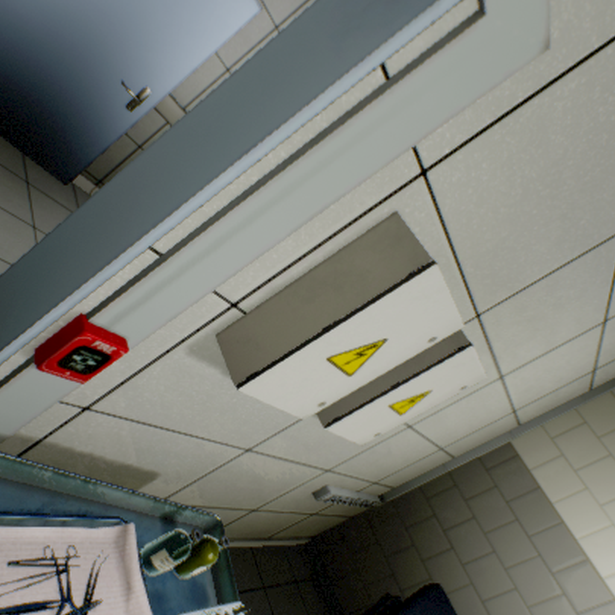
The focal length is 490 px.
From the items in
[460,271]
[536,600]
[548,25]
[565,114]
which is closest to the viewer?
[548,25]

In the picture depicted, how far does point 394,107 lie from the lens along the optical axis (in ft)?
2.80

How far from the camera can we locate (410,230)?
118 cm

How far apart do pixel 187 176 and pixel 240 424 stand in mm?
1012

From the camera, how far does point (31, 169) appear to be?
3.64 m

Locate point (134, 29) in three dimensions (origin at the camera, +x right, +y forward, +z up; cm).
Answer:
(-120, 336, 189)

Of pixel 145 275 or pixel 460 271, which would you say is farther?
pixel 460 271

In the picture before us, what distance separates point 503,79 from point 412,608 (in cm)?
278

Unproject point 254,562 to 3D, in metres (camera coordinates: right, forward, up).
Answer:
(-0.37, 3.20, -1.76)

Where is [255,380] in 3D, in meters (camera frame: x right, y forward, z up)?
(-0.12, 1.09, -0.17)

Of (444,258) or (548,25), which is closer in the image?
(548,25)

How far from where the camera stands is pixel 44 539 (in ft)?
3.26

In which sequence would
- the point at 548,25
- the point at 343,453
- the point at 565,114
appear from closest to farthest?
the point at 548,25 → the point at 565,114 → the point at 343,453

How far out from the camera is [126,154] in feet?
13.8

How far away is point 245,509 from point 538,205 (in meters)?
2.04

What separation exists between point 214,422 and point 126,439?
288 millimetres

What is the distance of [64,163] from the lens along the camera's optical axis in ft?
12.4

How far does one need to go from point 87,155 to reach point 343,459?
310 cm

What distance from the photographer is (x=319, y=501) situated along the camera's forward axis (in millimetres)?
3063

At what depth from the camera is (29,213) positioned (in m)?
3.27

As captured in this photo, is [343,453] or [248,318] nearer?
[248,318]

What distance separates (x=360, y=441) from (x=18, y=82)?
3.36 m

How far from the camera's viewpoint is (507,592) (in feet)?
11.1
